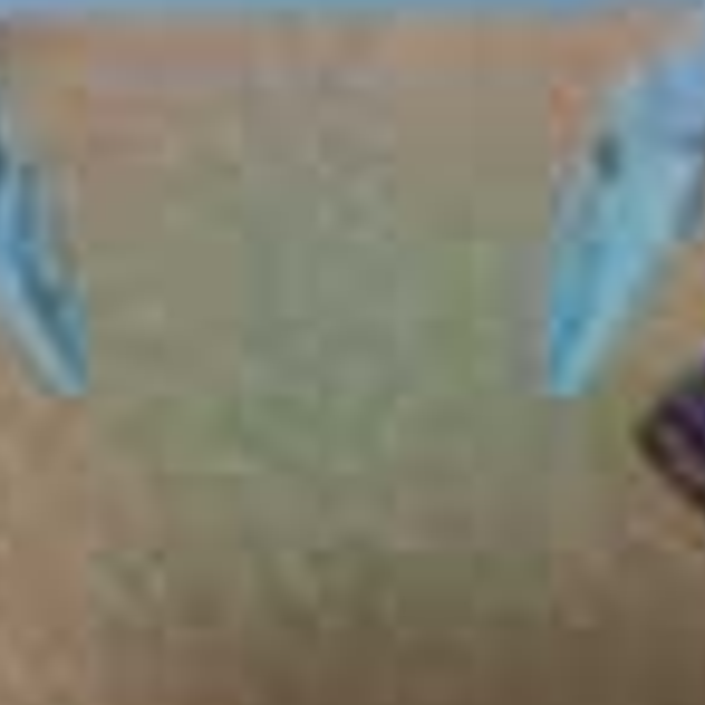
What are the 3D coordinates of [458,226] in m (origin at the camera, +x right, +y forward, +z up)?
(0.039, 0.374, 0.046)

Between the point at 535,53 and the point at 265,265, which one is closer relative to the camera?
the point at 265,265

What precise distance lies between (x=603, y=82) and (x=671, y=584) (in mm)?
206

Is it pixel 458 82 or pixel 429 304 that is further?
pixel 458 82

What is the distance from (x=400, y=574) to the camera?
0.308 metres

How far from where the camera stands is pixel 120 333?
348 millimetres

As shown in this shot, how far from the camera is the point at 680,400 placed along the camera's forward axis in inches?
11.84

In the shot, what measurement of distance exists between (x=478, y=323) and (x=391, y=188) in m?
0.066

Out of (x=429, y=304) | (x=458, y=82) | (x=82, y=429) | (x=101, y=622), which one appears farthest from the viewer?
(x=458, y=82)

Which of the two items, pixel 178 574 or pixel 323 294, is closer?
pixel 178 574

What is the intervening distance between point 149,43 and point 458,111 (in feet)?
0.423

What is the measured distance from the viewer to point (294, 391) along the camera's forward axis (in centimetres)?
33.8

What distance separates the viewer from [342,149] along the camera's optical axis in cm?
39.0

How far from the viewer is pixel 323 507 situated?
1.043 feet

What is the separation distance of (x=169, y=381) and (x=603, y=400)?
145 millimetres

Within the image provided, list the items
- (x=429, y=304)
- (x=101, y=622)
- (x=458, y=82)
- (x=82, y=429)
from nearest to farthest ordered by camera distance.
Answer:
(x=101, y=622)
(x=82, y=429)
(x=429, y=304)
(x=458, y=82)

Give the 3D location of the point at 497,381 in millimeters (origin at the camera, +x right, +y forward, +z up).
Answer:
(49, 342, -10)

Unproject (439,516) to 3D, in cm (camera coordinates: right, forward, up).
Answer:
(2.7, 31.7, -5.1)

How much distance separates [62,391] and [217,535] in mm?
74

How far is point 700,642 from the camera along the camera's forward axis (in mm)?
300

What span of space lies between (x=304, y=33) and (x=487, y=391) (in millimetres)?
178

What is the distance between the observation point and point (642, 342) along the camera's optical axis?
351 millimetres

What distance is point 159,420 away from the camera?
33.2cm
